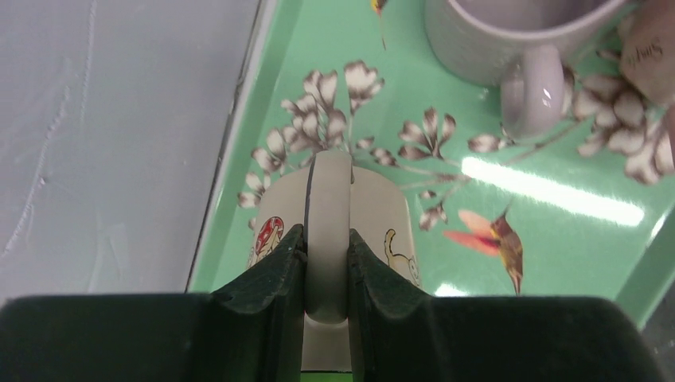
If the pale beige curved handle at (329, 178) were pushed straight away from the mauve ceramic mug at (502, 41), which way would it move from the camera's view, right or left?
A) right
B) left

B)

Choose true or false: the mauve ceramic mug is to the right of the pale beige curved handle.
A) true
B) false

A)

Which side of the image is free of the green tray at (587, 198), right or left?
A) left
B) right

A)

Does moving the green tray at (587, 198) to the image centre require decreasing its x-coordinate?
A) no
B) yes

B)

